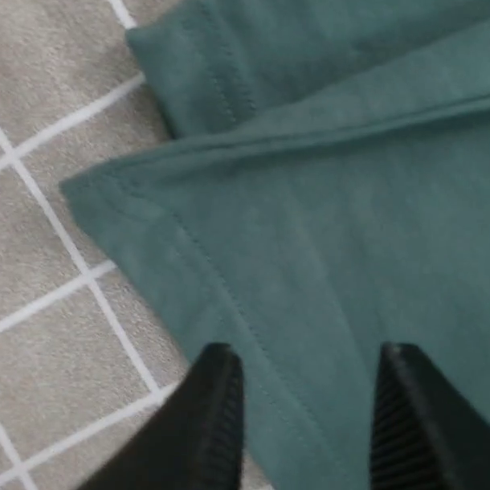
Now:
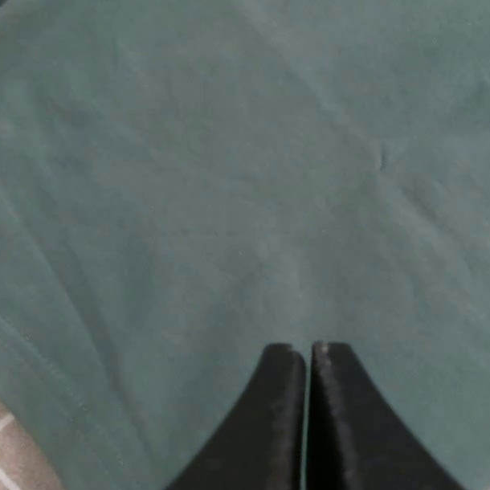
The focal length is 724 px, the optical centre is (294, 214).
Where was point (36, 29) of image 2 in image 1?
[400, 25]
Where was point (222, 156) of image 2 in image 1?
out of view
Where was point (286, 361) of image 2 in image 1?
on the gripper
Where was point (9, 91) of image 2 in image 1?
[348, 104]
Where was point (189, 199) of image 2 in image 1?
out of view
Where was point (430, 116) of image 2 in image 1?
out of view
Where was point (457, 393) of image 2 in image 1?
out of view
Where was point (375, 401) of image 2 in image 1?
on the gripper
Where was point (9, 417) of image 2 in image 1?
out of view
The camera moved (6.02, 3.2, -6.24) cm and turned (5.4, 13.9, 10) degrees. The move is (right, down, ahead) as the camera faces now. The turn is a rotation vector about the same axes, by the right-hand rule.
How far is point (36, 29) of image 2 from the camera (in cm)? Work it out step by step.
Same point in image 1: (400, 25)
Lens distortion: small
With the camera's turn undone = (400, 25) rotated by (-5.4, -13.9, -10) degrees = (196, 97)
Shift in x = 196 - 36 = 160 px
Pixels from centre = 196 - 294 = -98 px
Depth = (focal length * move right - pixels from centre * move ahead) / shift = (724 * 6.02 - (-98) * (-6.24)) / 160 = (4358.48 - 611.52) / 160 = 3746.96 / 160 = 23.4 cm
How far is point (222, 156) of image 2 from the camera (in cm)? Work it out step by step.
Same point in image 1: out of view, so can't triangulate
Estimated depth: about 24.4 cm
